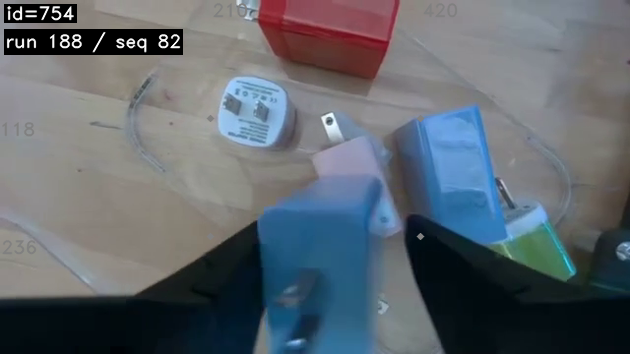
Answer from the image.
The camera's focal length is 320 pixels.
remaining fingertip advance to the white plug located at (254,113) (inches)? 1.7 in.
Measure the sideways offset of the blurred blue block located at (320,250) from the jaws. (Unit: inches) Left by 0.4 in.
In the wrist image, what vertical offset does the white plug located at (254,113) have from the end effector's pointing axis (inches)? Up by 1.3 in.
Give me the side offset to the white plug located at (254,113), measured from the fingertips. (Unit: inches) Left by 1.4 in.
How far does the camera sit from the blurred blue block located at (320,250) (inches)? 3.1 in.
